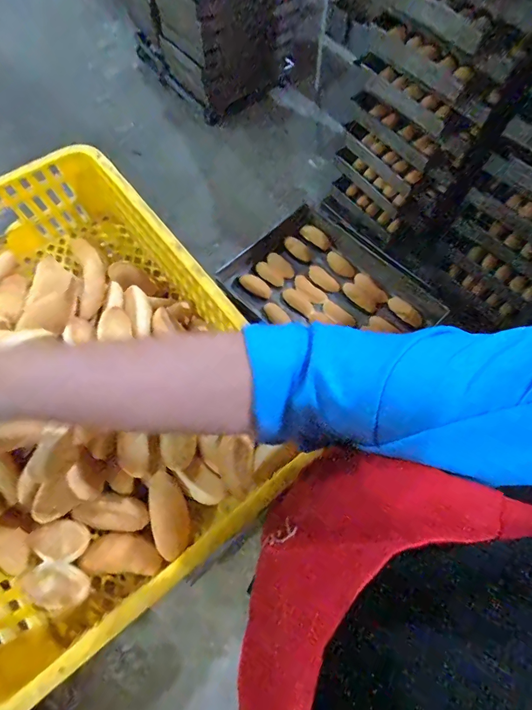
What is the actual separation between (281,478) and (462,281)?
0.855 metres

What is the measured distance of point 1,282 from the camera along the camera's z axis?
628mm

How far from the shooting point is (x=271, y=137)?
1383 mm

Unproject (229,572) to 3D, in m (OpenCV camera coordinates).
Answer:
(-0.125, 0.741, 1.295)

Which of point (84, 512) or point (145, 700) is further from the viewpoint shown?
point (145, 700)

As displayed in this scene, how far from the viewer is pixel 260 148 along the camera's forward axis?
1.468 metres

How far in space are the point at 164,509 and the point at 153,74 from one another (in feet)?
8.307

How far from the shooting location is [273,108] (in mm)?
1298

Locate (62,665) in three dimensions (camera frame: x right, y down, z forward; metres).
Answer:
(-0.177, 0.271, 0.336)

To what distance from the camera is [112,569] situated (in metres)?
0.464

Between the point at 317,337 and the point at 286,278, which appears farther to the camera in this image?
the point at 286,278

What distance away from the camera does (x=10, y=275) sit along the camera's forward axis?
2.100ft

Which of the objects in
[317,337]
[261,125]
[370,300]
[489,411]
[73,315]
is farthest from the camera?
[261,125]

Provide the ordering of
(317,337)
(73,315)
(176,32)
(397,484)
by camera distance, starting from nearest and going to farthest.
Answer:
(397,484)
(317,337)
(73,315)
(176,32)

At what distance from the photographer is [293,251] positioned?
1053 mm

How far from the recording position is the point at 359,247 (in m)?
1.027

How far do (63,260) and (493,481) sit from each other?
27.91 inches

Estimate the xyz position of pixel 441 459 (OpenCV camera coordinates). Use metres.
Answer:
(0.094, 0.055, 0.198)

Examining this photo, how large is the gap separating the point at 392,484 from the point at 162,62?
2589 mm

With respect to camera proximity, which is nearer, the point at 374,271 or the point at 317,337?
the point at 317,337

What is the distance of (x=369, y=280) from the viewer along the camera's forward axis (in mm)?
1035

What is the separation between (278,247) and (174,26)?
66.73 inches

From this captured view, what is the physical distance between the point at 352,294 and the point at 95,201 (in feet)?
2.210
